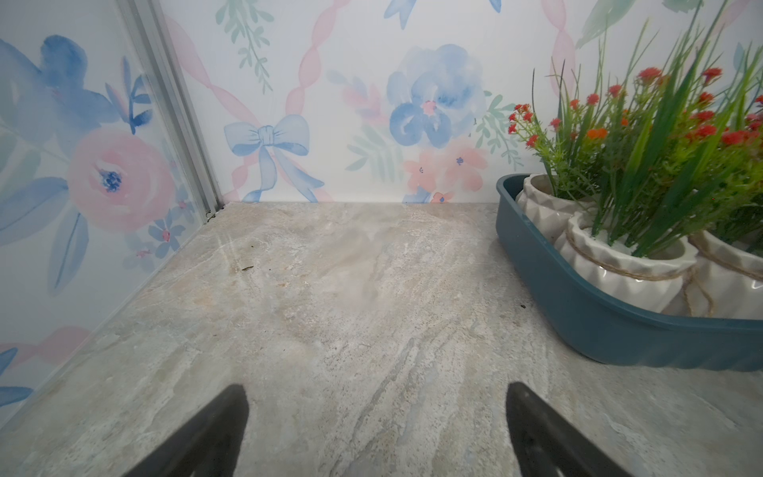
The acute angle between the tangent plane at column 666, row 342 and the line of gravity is 11 degrees.
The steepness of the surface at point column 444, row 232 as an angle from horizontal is 0 degrees.
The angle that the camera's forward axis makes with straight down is 57 degrees.
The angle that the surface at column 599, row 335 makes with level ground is 79 degrees.
